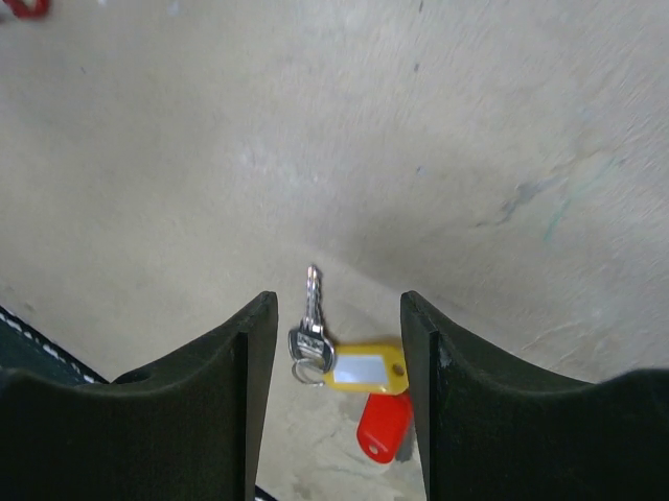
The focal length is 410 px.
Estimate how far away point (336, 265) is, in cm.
17.6
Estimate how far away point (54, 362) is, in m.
0.291
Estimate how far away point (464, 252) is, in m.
0.153
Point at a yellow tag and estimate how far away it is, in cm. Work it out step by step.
Position in the image: (366, 367)
Endpoints: (364, 391), (369, 344)
Size in the image = sqrt((369 - 364)**2 + (391 - 344)**2) = 47 px
Real size ~ 2.2 cm
Depth = focal length * real size / size in the image = 410 * 2.2 / 47 = 19.2 cm
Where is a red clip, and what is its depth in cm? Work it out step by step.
Position in the image: (387, 418)
Endpoints: (362, 416), (406, 432)
Size in the image = sqrt((406 - 362)**2 + (432 - 416)**2) = 47 px
Real size ~ 2.1 cm
Depth = focal length * real size / size in the image = 410 * 2.1 / 47 = 18.3 cm
